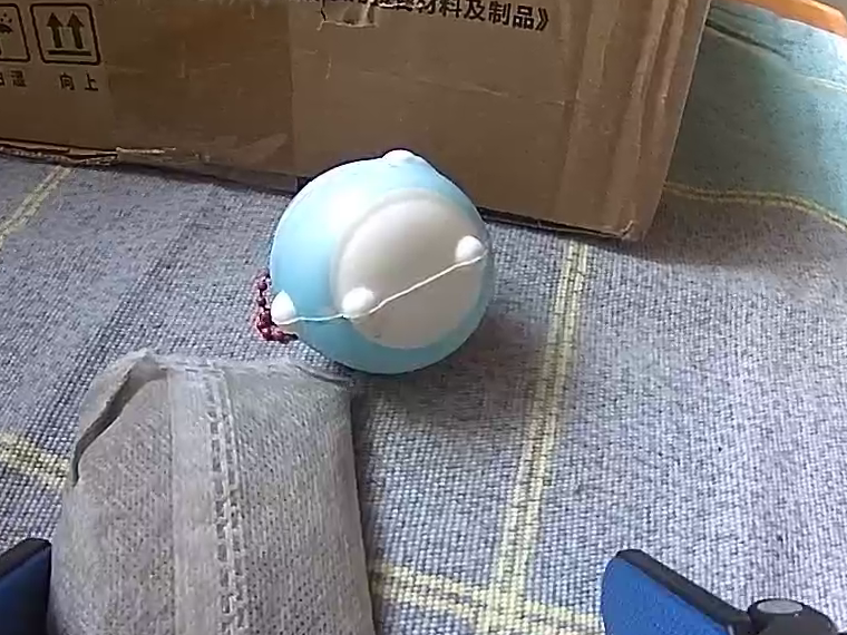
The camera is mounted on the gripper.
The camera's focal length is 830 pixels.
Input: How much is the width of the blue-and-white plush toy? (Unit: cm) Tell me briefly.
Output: The blue-and-white plush toy is approximately 4.7 cm in width.
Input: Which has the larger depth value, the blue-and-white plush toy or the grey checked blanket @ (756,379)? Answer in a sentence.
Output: Of the blue-and-white plush toy and the grey checked blanket, the camera is farther from the grey checked blanket.
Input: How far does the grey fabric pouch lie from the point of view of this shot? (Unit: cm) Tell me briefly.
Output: The depth of the grey fabric pouch is 13.7 cm.
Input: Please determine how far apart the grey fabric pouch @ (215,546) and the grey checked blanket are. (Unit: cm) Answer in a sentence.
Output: The real-world distance between the grey fabric pouch and the grey checked blanket is approximately 13.5 cm.
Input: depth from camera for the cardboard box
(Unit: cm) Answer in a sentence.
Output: The camera's distance to the cardboard box comes out to 19.6 cm.
